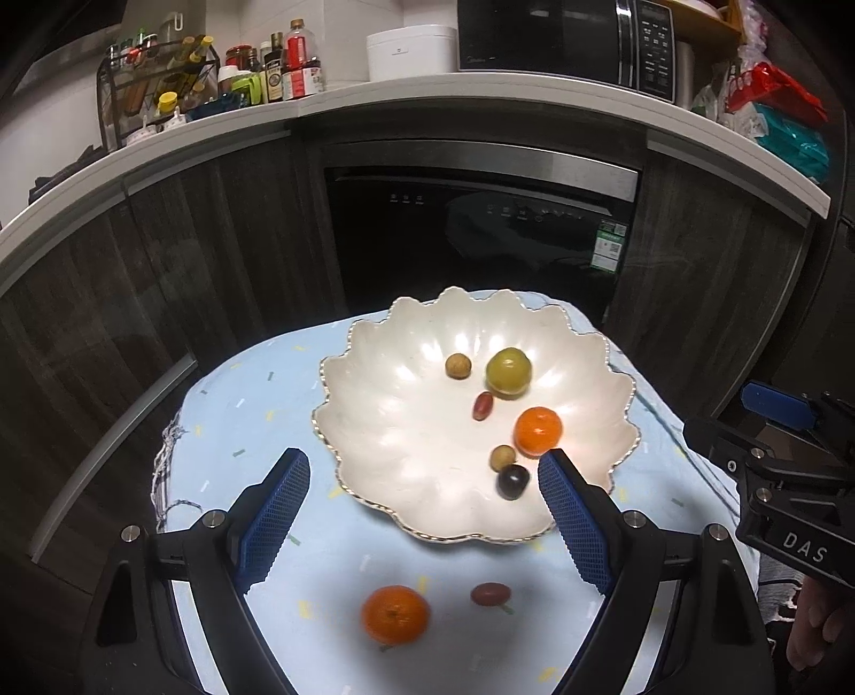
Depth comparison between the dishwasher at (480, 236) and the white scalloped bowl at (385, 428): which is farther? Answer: the dishwasher
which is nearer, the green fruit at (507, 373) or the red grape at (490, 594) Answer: the red grape
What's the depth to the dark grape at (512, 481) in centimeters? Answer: 24.1 centimetres
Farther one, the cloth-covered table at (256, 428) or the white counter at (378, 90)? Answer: the white counter
